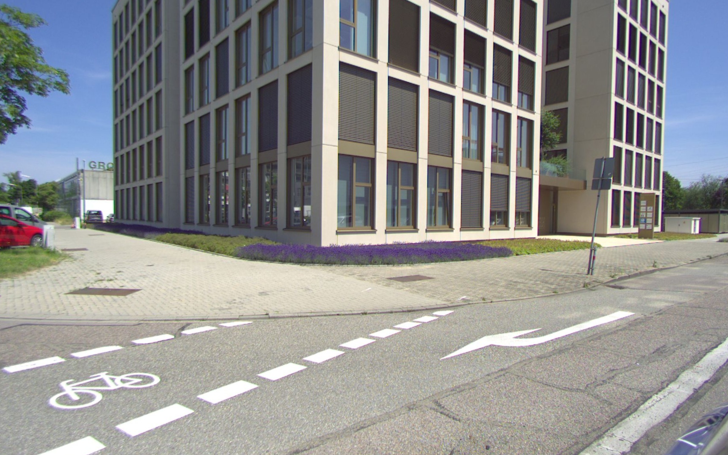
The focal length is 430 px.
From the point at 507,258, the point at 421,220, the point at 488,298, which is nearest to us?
the point at 488,298

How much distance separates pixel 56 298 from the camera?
7890mm

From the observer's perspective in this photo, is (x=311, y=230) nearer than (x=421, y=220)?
Yes

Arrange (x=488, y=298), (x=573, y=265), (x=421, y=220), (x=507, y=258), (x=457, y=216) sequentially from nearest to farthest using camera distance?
(x=488, y=298) → (x=573, y=265) → (x=507, y=258) → (x=421, y=220) → (x=457, y=216)

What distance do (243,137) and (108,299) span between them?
1620 centimetres

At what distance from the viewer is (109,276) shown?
10.1 metres

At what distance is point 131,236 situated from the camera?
25048 millimetres

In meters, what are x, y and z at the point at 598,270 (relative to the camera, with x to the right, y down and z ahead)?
(7.32, 1.30, 13.53)

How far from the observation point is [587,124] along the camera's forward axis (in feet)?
120

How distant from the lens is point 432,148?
20.8m

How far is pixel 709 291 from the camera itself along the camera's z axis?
1013 centimetres

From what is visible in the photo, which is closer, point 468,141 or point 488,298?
point 488,298

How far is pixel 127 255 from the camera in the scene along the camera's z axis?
14.6 meters

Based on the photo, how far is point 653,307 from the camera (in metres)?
8.13

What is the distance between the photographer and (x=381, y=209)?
60.6ft

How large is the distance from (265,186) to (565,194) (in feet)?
92.8

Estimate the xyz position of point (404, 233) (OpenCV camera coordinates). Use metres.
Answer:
(1.80, 0.23, 19.36)

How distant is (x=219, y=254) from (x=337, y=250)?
447 centimetres

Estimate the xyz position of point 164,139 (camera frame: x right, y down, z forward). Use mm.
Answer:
(-15153, -6435, 31780)

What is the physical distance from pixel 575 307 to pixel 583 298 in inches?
54.4

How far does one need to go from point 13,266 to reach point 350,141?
11.7 metres

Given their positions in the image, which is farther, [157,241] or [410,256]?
[157,241]

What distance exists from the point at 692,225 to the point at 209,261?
173 feet
